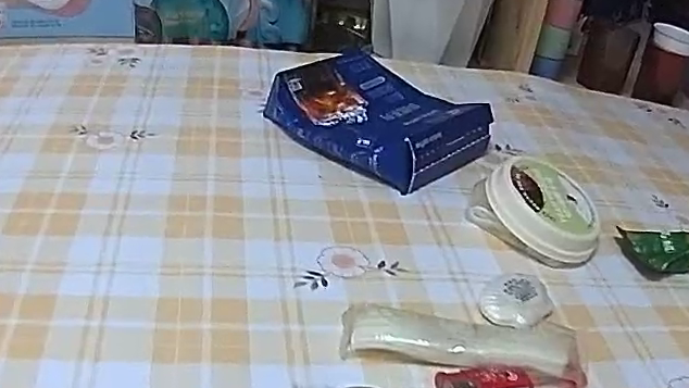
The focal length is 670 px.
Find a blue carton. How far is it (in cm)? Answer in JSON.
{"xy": [376, 121], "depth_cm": 53.3}
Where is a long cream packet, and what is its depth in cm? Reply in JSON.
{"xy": [452, 338], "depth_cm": 33.6}
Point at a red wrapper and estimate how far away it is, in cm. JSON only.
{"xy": [485, 386], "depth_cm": 32.5}
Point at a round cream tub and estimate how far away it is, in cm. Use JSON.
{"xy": [537, 205], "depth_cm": 42.5}
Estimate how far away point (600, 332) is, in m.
0.39
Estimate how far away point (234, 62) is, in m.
0.63
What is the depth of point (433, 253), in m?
0.42
